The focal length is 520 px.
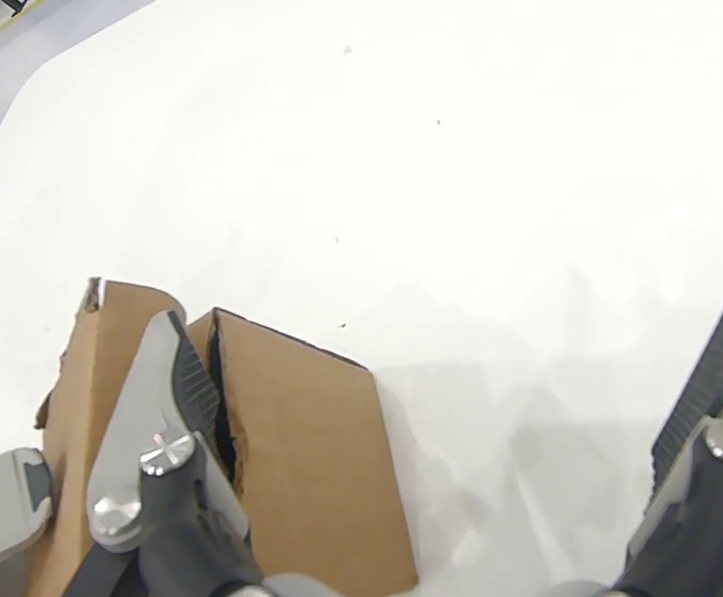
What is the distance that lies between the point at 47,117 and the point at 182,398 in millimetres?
582

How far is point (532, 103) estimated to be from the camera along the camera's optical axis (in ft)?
0.75

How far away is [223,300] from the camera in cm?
28.8

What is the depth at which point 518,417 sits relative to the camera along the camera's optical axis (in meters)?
0.17

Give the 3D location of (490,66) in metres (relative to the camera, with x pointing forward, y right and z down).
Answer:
(0.254, 0.068, -0.117)

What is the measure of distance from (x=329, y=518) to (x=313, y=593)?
0.08 metres

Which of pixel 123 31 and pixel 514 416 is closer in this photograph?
pixel 514 416

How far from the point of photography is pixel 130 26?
0.55 m

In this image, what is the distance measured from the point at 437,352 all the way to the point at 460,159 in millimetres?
95

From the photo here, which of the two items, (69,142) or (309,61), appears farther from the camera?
(69,142)

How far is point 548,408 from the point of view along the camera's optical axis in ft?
0.56

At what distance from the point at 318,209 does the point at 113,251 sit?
0.18 m

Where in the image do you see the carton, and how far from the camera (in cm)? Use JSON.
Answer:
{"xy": [306, 449], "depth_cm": 14.7}

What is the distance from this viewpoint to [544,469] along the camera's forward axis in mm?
164

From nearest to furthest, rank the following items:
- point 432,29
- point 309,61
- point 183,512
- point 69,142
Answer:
point 183,512, point 432,29, point 309,61, point 69,142

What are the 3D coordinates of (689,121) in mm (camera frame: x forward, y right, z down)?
(184, 128, -68)

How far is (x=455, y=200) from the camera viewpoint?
0.23 meters

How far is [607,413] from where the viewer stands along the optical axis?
0.524 ft
